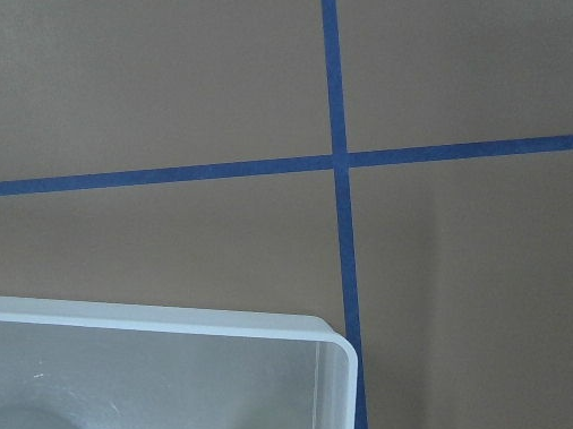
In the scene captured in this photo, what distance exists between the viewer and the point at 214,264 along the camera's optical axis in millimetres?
359

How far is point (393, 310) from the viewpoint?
1.160ft

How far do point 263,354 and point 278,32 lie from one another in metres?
0.219

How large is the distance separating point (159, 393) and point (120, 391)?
2.7 centimetres

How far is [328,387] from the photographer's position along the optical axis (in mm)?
353

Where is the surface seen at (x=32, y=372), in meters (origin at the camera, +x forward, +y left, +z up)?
(0.363, 0.180, -0.112)

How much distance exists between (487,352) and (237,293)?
171 mm

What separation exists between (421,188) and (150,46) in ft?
0.683

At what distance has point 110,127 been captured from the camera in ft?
1.195

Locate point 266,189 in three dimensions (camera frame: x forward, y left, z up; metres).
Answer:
(0.359, 0.014, 0.017)

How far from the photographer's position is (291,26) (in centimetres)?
36.0

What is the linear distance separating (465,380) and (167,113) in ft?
0.888

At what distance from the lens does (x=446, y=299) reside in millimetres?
352

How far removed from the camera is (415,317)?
35.3 cm

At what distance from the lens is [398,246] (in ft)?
1.163

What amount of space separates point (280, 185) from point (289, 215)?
2.2cm

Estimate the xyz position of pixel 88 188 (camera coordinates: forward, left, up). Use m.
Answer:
(0.364, 0.138, 0.018)

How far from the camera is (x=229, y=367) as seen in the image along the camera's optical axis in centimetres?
35.7
